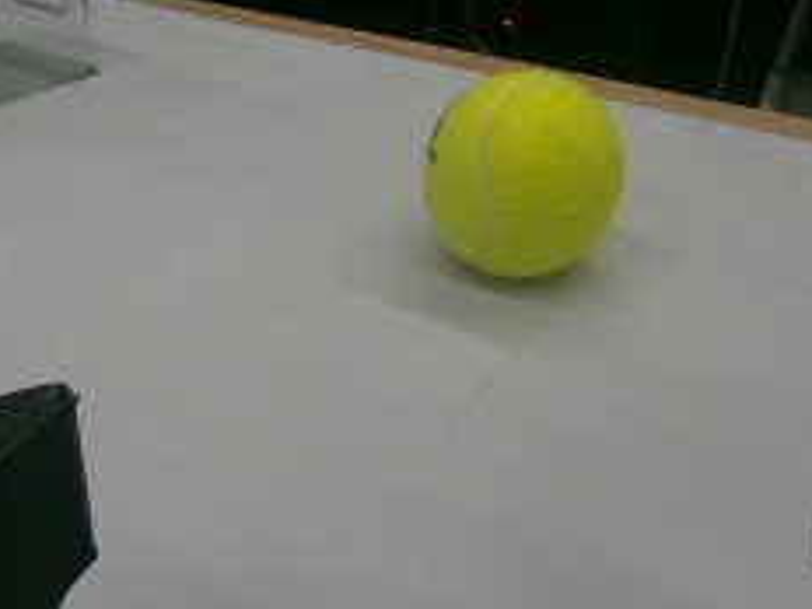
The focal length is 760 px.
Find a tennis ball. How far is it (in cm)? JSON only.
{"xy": [523, 180], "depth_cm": 22.3}
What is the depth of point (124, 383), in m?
0.217
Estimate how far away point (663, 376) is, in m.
0.226
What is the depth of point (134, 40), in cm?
48.3
